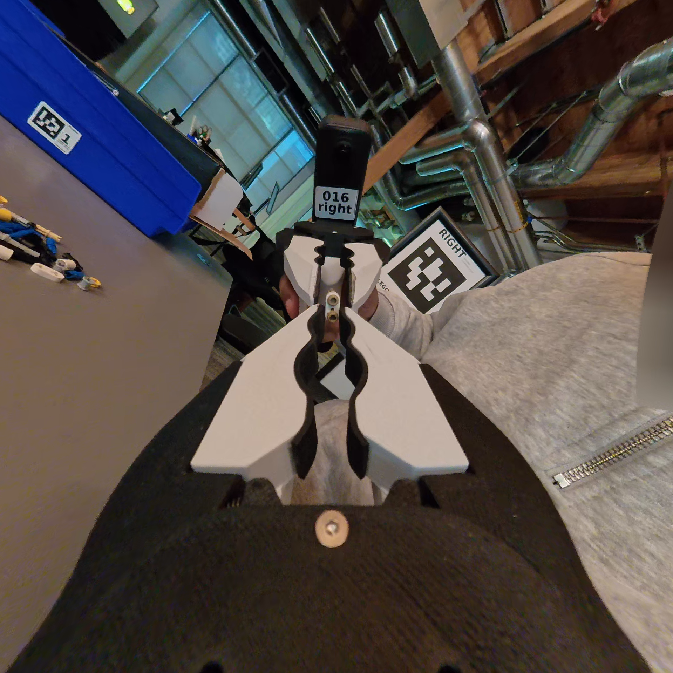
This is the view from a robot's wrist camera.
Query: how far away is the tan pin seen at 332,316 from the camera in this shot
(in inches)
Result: 6 in.
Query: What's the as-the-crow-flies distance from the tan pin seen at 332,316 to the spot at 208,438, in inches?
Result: 3 in.
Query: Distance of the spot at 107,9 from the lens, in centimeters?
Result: 394 cm.
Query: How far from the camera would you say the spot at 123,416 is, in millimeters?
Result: 155 mm.
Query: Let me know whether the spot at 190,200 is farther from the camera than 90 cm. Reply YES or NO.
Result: NO.
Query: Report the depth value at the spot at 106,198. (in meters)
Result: 0.35 m.
